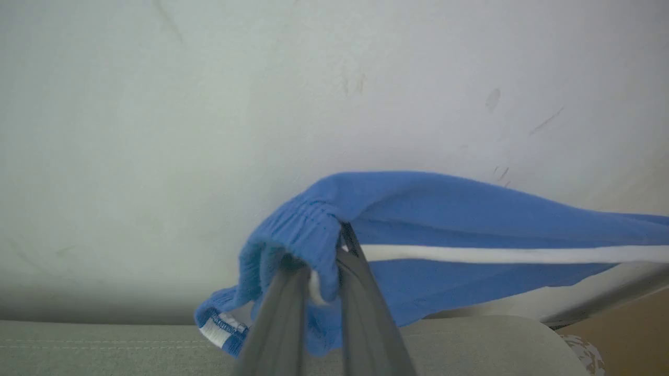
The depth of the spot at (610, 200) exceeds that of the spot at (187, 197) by 6.3 cm.
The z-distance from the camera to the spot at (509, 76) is 15.6 cm.
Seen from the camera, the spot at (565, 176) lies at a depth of 22.7 cm.
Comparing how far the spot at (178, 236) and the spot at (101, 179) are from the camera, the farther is the spot at (178, 236).
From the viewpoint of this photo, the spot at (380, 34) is 13.4 cm away.
